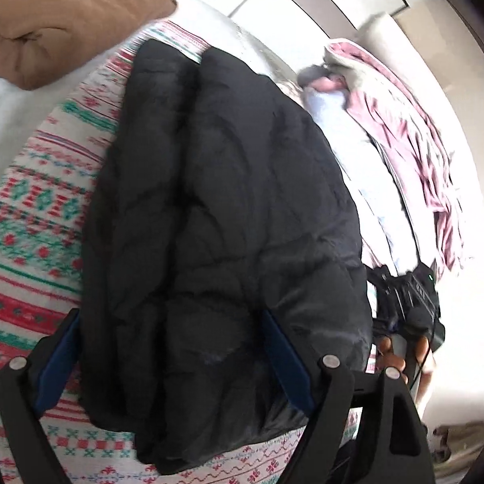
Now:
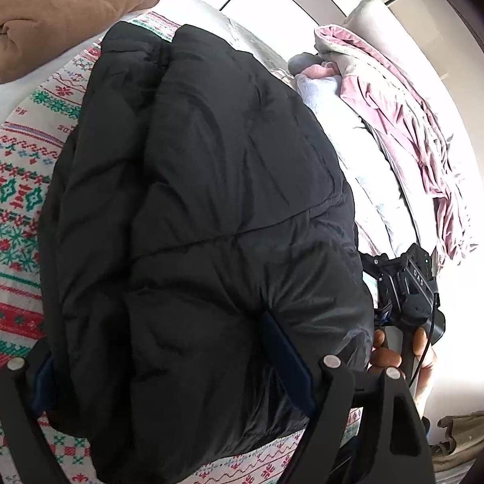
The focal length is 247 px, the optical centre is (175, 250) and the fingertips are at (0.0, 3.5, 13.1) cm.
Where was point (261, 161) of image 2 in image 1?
[279, 186]
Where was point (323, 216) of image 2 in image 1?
[328, 234]
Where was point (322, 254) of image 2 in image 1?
[326, 268]
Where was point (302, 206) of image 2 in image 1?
[312, 227]
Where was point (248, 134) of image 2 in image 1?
[269, 161]
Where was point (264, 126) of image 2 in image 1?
[282, 153]
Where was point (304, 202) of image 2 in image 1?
[313, 223]
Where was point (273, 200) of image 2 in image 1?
[289, 222]
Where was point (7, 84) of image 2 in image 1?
[34, 91]
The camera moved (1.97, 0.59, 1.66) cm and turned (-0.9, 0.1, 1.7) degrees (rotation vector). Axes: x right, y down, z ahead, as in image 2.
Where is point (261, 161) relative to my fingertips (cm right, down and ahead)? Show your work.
Same point in image 1: (279, 186)
Lens distortion: too large to triangulate
Estimated depth ≈ 11.9 cm
Right of the camera ≈ 4.5 cm
Down from the camera ≈ -4.7 cm
Offset = (right, down, depth) - fingertips = (4.5, -4.7, 11.9) - (0.0, 3.5, 13.1) = (4.5, -8.2, -1.2) cm
If I closed now, would that point be between the fingertips? no
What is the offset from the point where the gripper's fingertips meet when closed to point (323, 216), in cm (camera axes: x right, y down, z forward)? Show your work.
Same point in image 1: (328, 234)
Lens distortion: too large to triangulate
Estimated depth ≈ 13.2 cm
Right of the camera ≈ 9.1 cm
Down from the camera ≈ -2.1 cm
Offset = (right, down, depth) - fingertips = (9.1, -2.1, 13.2) - (0.0, 3.5, 13.1) = (9.1, -5.6, 0.1) cm
If I closed now, would that point be between the fingertips? no
